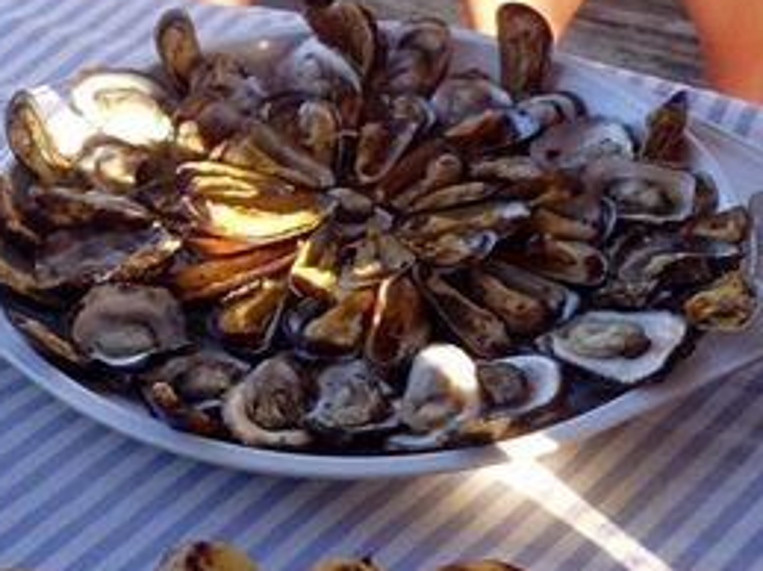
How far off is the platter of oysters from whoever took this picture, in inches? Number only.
42.6
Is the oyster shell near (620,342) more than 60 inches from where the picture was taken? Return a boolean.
False
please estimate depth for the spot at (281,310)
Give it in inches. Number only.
41.9
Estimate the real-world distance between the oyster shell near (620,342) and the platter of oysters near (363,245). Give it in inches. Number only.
5.2
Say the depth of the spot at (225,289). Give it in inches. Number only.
42.3
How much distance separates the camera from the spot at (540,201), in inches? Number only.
43.9
